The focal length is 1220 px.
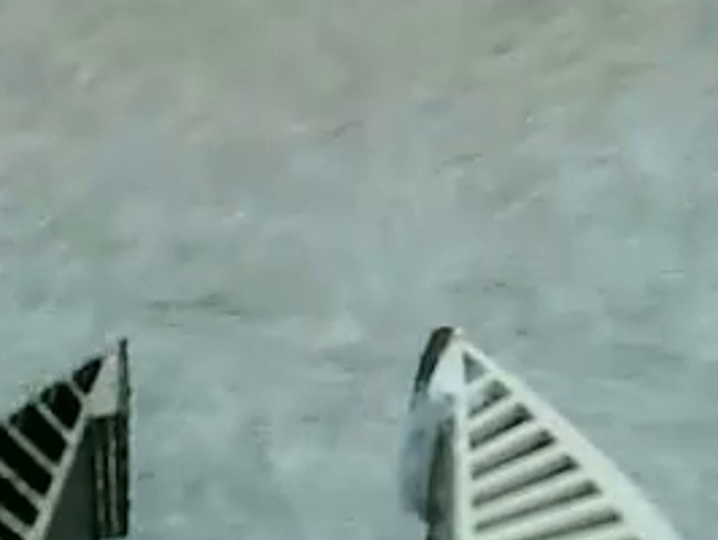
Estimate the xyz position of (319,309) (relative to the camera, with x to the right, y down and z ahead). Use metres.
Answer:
(-0.009, 0.009, 0.277)

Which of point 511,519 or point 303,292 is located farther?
point 303,292

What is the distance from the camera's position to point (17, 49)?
0.350 m

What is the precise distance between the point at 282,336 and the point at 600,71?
101 mm

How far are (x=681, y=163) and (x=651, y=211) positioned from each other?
0.015 meters

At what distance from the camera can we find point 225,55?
331 mm

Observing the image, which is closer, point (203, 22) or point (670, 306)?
point (670, 306)

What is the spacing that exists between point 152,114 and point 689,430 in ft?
0.516

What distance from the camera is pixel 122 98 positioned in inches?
12.95

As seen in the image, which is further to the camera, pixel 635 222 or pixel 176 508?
pixel 635 222

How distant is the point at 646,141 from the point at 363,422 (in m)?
0.093

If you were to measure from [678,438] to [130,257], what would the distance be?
0.130 metres

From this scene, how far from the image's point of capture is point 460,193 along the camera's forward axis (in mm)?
289

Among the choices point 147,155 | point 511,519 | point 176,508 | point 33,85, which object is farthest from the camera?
point 33,85

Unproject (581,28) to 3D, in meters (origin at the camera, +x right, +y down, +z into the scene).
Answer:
(0.055, -0.060, 0.312)

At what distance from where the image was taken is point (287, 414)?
0.863ft

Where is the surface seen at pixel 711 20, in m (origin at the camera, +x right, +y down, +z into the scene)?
(0.083, -0.060, 0.305)

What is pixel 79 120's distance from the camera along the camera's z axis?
1.074 feet

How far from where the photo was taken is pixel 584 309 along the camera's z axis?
0.871 feet

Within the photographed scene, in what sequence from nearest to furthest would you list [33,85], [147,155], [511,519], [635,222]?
[511,519] → [635,222] → [147,155] → [33,85]

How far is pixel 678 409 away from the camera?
250 mm

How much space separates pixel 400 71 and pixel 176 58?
64 millimetres

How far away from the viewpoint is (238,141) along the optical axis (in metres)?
0.311
